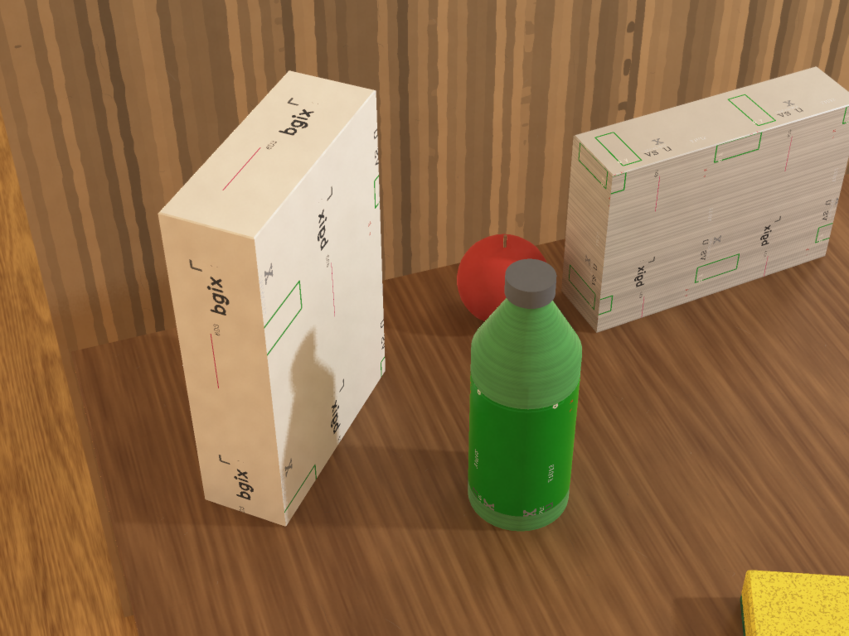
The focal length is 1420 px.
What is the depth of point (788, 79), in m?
1.064
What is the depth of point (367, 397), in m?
1.022
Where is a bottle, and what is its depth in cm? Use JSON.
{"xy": [523, 404], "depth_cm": 85.2}
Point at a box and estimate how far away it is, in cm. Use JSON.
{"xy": [279, 291], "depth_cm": 82.3}
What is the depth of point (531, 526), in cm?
92.8
